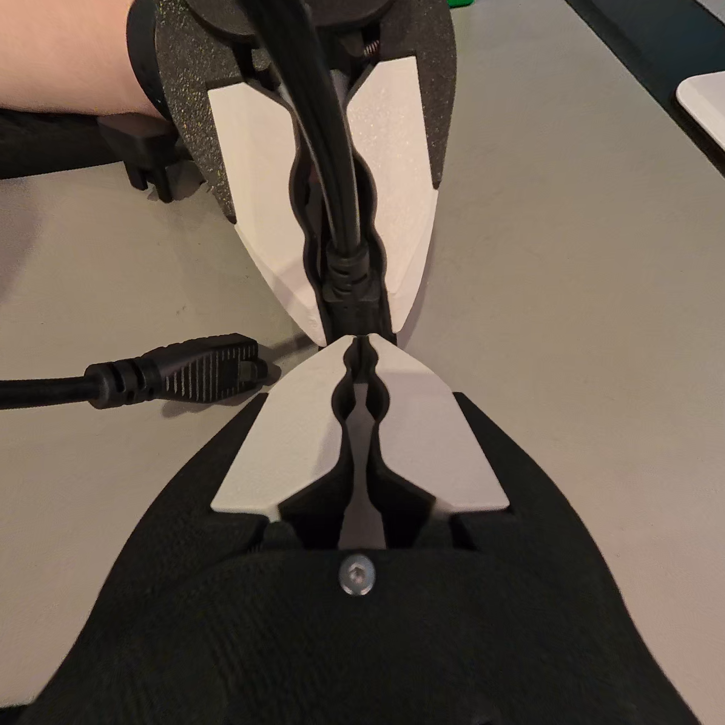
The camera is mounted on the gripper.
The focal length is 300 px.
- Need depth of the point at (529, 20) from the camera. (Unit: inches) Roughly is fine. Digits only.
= 11
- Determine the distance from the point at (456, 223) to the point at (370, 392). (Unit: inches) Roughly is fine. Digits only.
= 6
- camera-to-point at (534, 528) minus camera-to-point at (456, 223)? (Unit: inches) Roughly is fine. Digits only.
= -6
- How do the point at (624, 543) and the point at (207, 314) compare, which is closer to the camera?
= point at (624, 543)
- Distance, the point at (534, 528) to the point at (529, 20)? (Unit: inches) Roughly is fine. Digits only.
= 17
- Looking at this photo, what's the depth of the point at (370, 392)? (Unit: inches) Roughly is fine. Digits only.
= 4
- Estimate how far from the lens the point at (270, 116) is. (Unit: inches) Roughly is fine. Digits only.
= 4
